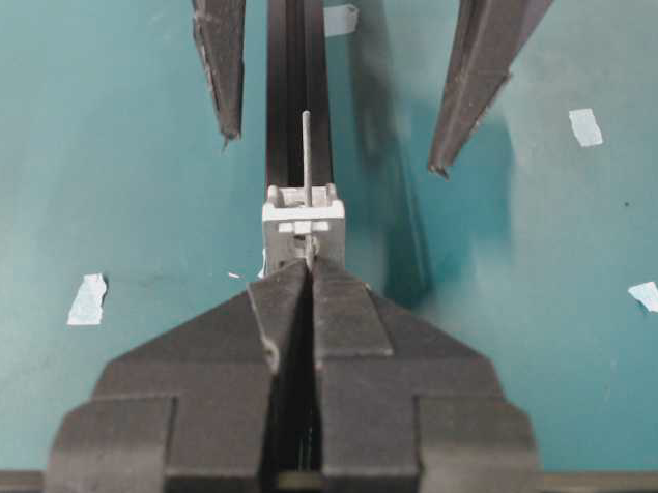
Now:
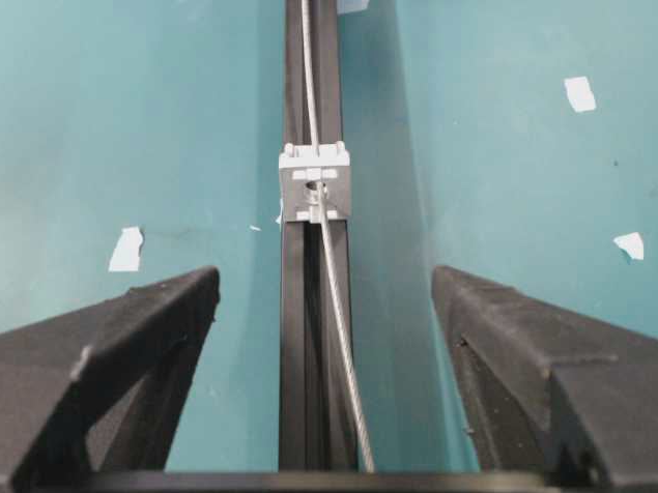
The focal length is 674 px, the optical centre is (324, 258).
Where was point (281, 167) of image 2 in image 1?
[264, 218]
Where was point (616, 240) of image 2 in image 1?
[630, 291]
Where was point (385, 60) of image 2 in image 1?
[376, 88]
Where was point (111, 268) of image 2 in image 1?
[70, 322]
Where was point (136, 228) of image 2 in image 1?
[99, 275]
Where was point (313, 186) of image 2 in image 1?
[301, 238]
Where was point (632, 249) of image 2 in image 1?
[648, 299]
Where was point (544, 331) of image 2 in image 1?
on the gripper
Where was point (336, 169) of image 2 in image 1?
[328, 221]
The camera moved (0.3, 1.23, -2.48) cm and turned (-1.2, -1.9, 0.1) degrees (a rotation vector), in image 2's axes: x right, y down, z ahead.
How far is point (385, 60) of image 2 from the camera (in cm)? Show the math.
Same point in image 1: (376, 88)
Lens distortion: small
Without the rotation = (376, 88) rotated by (1.2, 1.9, -0.1) degrees = (399, 72)
Parallax in x = 399 - 385 = 14 px
Pixels from centre = 399 - 324 = 75 px
Depth = (focal length · move right - pixels from centre · move ahead) / parallax = (674 · 0.3 - 75 · (-2.48)) / 14 = (202.2 - (-186)) / 14 = 388.2 / 14 = 27.7 cm
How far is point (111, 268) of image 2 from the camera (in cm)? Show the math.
Same point in image 1: (70, 322)
Lens distortion: small
Without the rotation = (70, 322) rotated by (1.2, 1.9, -0.1) degrees = (96, 308)
Parallax in y = 308 - 268 = 40 px
Pixels from centre = 308 - 258 = 50 px
Depth = (focal length · move down - pixels from centre · move ahead) / parallax = (674 · 1.23 - 50 · (-2.48)) / 40 = (829.02 - (-124)) / 40 = 953.02 / 40 = 23.8 cm
